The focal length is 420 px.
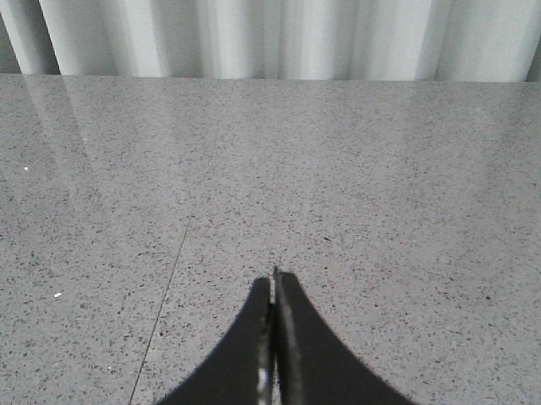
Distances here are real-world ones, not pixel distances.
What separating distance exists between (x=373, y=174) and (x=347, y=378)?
0.385 meters

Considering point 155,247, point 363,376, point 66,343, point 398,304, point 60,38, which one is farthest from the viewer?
point 60,38

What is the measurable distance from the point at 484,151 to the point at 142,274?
38.7 centimetres

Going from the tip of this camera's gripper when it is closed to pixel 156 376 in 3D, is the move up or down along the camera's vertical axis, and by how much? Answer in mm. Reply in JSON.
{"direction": "down", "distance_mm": 82}

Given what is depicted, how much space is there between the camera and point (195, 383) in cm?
6.7

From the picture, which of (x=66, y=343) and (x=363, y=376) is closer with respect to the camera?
(x=363, y=376)

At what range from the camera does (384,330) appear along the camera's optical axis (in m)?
0.286

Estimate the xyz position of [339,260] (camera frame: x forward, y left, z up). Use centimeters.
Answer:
(33.7, -5.8, -5.5)

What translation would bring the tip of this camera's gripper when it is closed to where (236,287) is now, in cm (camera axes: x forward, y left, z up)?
(19.9, 2.7, -4.0)

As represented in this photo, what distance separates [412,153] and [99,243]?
1.103ft

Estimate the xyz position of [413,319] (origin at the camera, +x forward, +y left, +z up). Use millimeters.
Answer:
(293, -102, -89)

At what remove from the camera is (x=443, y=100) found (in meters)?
0.578

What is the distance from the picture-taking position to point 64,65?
2.161 ft

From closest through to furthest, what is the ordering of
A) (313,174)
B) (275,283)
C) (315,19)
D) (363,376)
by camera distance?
(363,376), (275,283), (313,174), (315,19)

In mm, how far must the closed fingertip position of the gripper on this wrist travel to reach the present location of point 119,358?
197

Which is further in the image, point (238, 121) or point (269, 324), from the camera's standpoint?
point (238, 121)

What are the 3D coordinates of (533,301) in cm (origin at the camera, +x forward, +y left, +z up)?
(30.4, -19.3, -7.9)

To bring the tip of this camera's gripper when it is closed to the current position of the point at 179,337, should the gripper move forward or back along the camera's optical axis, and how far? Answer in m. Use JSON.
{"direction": "forward", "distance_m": 0.166}

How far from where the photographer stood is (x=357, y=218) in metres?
0.378

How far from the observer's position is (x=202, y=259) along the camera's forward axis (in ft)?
1.111

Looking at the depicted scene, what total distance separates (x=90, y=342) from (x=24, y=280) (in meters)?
0.088

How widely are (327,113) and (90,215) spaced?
31.9 centimetres

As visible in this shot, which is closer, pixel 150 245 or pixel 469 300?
pixel 469 300

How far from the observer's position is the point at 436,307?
0.986ft

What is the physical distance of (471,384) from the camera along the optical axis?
255 millimetres

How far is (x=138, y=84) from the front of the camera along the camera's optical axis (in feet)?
2.056

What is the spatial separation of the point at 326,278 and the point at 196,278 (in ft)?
0.330
